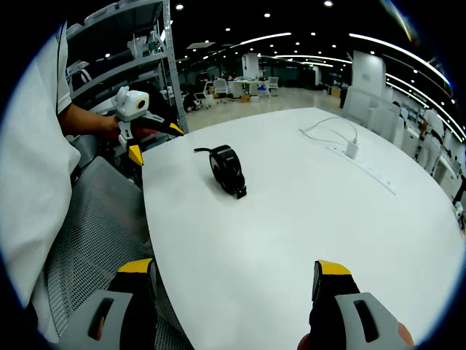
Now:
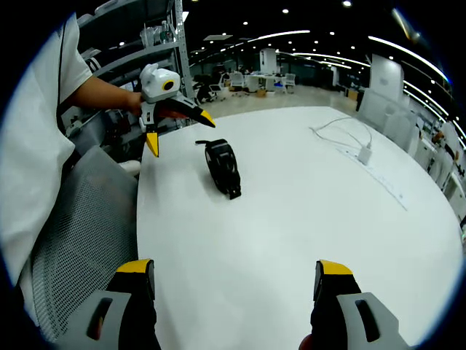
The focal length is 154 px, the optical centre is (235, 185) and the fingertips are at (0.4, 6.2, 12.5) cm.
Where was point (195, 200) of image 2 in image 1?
[203, 201]
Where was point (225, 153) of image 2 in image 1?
[231, 157]
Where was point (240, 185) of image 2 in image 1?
[245, 185]
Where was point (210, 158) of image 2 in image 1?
[216, 163]
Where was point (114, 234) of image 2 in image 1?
[127, 243]
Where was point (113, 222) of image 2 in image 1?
[123, 231]
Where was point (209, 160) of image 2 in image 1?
[214, 165]
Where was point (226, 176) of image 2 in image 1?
[231, 178]
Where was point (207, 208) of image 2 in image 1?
[215, 209]
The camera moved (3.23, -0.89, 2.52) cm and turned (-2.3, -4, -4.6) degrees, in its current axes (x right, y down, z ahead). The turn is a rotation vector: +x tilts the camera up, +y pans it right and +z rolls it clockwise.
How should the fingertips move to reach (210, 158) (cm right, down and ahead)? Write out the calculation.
Match in image 1: (216, 163)
Lens distortion: small
With the camera's turn undone = (216, 163) rotated by (2.3, 4, 4.6) degrees = (229, 156)
Disparity in x = 229 - 210 = 19 px
Pixels from centre = 229 - 235 = -6 px
Depth = (focal length * move right - pixels from centre * move ahead) / disparity = (154 * 3.23 - (-6) * 2.52) / 19 = (497.42 - (-15.12)) / 19 = 512.54 / 19 = 27.0 cm
Right of the camera = (x - centre x) * depth / focal length = (210 - 235) * 27.0 / 154 = -4.4 cm
Down from the camera = (y - centre y) * depth / focal length = (158 - 185) * 27.0 / 154 = -4.7 cm
From the fingertips = (right, down, depth) - fingertips = (-4.4, -4.7, 27.0) - (0.4, 6.2, 12.5) = (-4.8, -10.9, 14.5) cm
Would closing now pinch that exact spot? no
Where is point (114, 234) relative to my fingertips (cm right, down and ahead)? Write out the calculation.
Match in image 1: (127, 243)
Lens distortion: too large to triangulate
Estimated depth ~ 20.8 cm
Right of the camera ~ -22.0 cm
Down from the camera ~ 9.0 cm
From the fingertips = (right, down, depth) - fingertips = (-22.0, 9.0, 20.8) - (0.4, 6.2, 12.5) = (-22.4, 2.8, 8.3) cm
Would closing now pinch that exact spot? no
